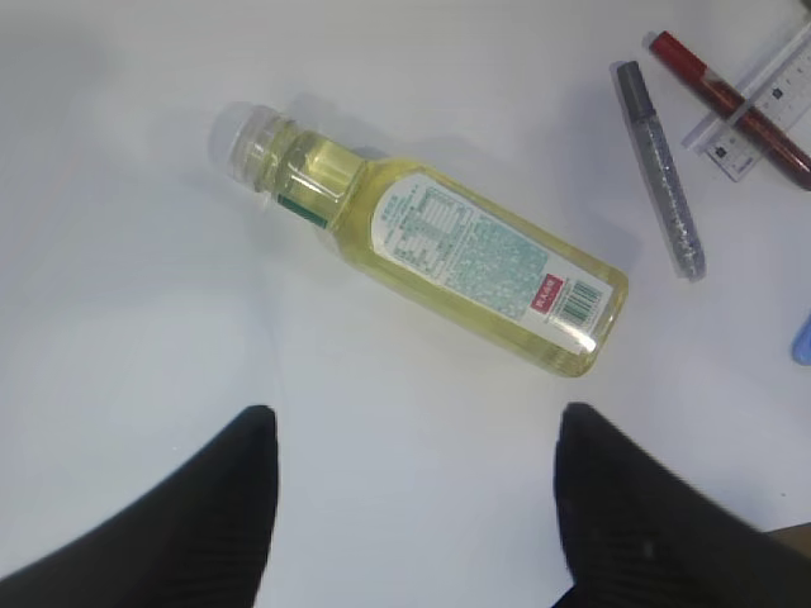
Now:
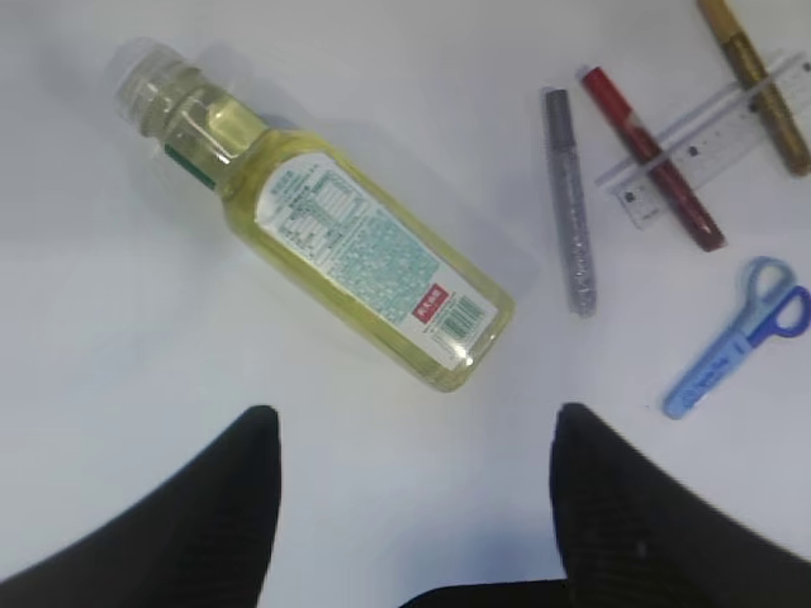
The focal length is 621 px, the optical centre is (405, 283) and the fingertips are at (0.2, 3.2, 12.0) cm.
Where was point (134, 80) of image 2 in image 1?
[243, 143]
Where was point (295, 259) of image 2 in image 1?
[412, 276]
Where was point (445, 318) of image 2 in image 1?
[563, 305]
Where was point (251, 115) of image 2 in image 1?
[346, 152]
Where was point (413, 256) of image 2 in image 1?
[522, 252]
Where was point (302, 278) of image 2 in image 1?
[417, 292]
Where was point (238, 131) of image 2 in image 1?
[338, 168]
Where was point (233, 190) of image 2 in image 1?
[340, 224]
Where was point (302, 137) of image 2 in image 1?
[396, 162]
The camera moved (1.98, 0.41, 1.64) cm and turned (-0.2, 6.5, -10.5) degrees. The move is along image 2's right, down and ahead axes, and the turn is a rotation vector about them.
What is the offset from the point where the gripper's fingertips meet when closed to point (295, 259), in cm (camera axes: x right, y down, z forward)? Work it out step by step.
In image 1: (412, 276)
Lens distortion: small
Corrected for the turn = (412, 276) rotated by (0.2, -6.5, 10.5) degrees = (343, 269)
Parallax in x = 343 - 295 = 48 px
Pixels from centre = 343 - 405 = -62 px
Depth = (focal length * move right - pixels from centre * move ahead) / parallax = (621 * 1.98 - (-62) * 1.64) / 48 = (1229.58 - (-101.68)) / 48 = 1331.26 / 48 = 27.7 cm
Right of the camera = (x - centre x) * depth / focal length = (295 - 405) * 27.7 / 621 = -4.9 cm
Down from the camera = (y - centre y) * depth / focal length = (259 - 283) * 27.7 / 621 = -1.1 cm
From the fingertips = (right, down, depth) - fingertips = (-4.9, -1.1, 27.7) - (0.2, 3.2, 12.0) = (-5.1, -4.3, 15.7) cm
Would closing now pinch that exact spot? no
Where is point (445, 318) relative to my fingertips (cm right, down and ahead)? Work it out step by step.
In image 1: (563, 305)
Lens distortion: small
Corrected for the turn = (563, 305) rotated by (0.2, -6.5, 10.5) degrees = (484, 324)
Parallax in x = 484 - 445 = 39 px
Pixels from centre = 484 - 405 = 79 px
Depth = (focal length * move right - pixels from centre * move ahead) / parallax = (621 * 1.98 - 79 * 1.64) / 39 = (1229.58 - 129.56) / 39 = 1100.02 / 39 = 28.2 cm
Right of the camera = (x - centre x) * depth / focal length = (445 - 405) * 28.2 / 621 = 1.8 cm
Down from the camera = (y - centre y) * depth / focal length = (318 - 283) * 28.2 / 621 = 1.6 cm
From the fingertips = (right, down, depth) - fingertips = (1.8, 1.6, 28.2) - (0.2, 3.2, 12.0) = (1.6, -1.6, 16.2) cm
Would closing now pinch that exact spot? no
